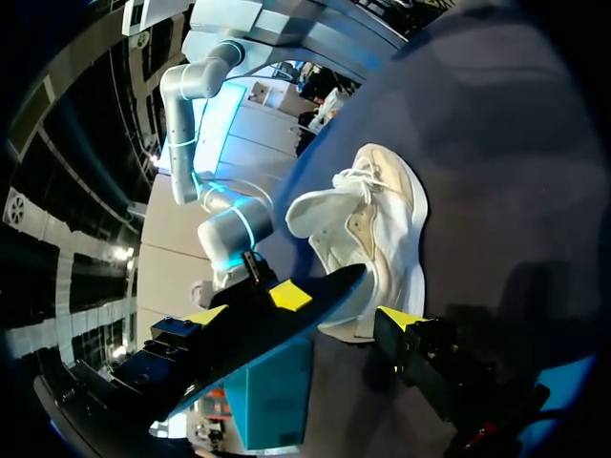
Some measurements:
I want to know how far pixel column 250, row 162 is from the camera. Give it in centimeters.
237.9 centimeters

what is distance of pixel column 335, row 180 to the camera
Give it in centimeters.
26.4 centimeters

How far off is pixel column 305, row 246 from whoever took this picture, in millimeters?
538 millimeters

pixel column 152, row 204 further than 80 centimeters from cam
yes

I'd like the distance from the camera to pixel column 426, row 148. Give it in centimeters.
23.9 centimeters

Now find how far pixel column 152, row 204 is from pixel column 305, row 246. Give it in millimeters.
2104 millimeters

